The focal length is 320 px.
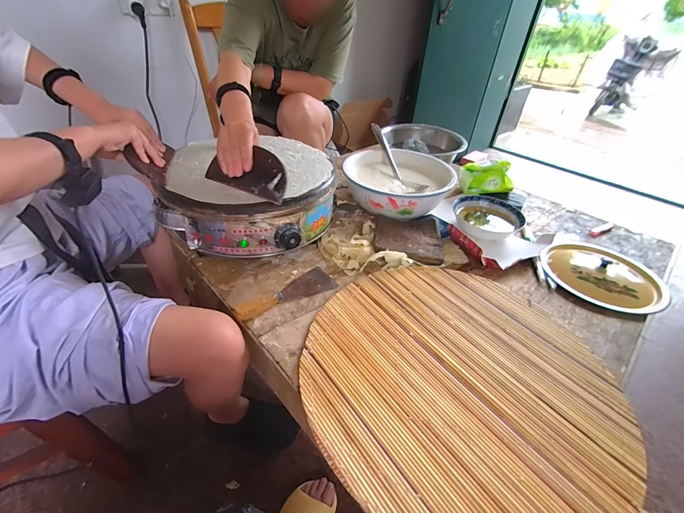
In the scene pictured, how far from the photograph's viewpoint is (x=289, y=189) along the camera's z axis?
2.007 feet

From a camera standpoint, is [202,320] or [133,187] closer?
[202,320]

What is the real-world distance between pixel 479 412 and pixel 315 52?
1.040 metres

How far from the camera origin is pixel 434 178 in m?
0.855

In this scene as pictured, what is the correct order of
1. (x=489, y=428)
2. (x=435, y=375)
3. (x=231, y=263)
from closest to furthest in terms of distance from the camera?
(x=489, y=428) < (x=435, y=375) < (x=231, y=263)

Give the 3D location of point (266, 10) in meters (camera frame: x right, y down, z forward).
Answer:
(-0.205, -0.671, 0.864)

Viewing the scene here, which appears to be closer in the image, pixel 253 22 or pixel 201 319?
pixel 201 319

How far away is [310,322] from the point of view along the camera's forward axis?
55.2 centimetres

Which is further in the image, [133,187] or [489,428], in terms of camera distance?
[133,187]

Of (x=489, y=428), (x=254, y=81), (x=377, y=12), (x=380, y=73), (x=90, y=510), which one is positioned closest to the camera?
(x=489, y=428)

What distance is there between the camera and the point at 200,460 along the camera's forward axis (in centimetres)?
80.2

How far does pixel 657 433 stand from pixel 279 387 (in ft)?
3.355

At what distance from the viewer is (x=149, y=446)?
32.89 inches

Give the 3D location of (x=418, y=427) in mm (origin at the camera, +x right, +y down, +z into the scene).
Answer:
(99, 221, 408)

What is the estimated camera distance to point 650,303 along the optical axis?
0.603 metres

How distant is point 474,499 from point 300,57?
111.9 cm

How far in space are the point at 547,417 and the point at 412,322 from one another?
0.221m

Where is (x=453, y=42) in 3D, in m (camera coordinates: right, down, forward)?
(0.622, -1.191, 1.765)

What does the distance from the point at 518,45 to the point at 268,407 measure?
2666 millimetres

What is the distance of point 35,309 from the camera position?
46.0cm

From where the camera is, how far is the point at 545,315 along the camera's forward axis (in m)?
0.574

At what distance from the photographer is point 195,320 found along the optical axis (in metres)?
0.473

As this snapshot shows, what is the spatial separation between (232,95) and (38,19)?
2.559ft
